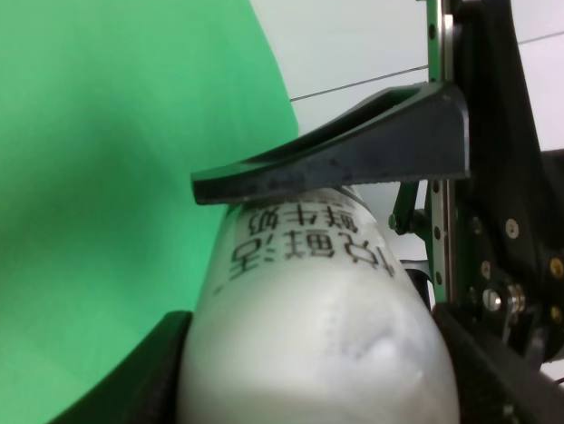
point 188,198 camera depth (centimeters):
48.3
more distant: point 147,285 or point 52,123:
point 147,285
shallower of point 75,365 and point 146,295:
point 75,365
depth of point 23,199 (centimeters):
33.0
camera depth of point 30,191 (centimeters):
33.5
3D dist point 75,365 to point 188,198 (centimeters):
17.7
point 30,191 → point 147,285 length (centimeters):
11.9
